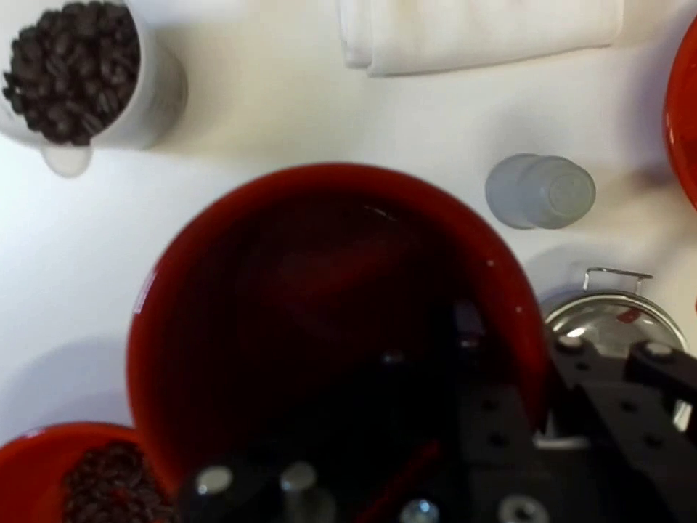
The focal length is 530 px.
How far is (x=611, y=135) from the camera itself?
1.079 feet

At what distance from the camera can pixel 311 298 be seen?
17.3 cm

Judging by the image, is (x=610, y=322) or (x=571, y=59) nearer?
(x=610, y=322)

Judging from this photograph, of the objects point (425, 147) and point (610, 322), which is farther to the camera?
point (425, 147)

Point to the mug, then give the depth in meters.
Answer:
[318,269], 0.171 meters

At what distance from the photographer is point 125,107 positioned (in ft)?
0.859

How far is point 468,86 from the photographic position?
0.325 m

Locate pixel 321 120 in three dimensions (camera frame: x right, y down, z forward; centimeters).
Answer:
(-1.6, -8.6, 32.7)

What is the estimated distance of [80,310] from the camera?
340 mm

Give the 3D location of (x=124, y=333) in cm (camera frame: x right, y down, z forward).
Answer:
(-14.0, 4.6, 34.4)

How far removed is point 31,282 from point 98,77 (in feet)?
0.478

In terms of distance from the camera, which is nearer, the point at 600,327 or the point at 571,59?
the point at 600,327

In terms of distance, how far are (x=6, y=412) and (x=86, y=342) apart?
0.068 meters

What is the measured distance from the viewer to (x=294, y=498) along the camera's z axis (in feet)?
0.279

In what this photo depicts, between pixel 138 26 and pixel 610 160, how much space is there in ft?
0.909

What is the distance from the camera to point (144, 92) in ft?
0.826

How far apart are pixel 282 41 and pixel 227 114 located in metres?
0.054

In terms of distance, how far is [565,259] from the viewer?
0.337 meters
